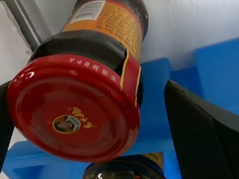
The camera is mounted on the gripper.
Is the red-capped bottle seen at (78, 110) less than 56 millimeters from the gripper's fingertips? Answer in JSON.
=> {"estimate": true}
